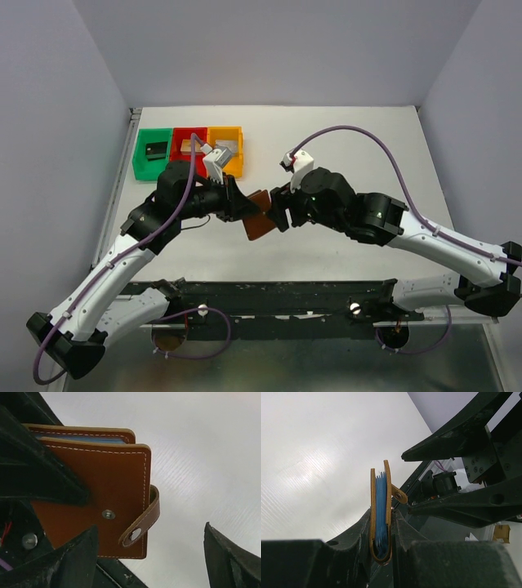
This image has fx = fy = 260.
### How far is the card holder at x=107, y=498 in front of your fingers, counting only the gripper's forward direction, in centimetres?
around 1.9 centimetres

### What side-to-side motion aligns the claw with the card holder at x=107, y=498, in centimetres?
2.6 centimetres to the left

